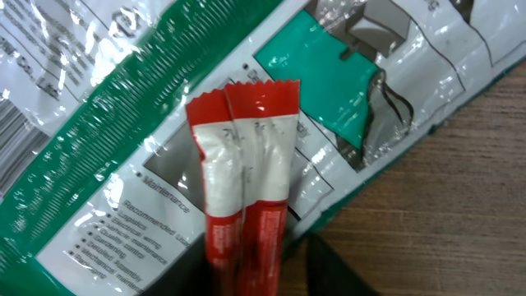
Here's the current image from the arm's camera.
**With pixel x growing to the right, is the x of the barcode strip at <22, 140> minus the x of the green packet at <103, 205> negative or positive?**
negative

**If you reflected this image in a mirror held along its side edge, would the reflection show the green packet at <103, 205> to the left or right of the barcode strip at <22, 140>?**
left

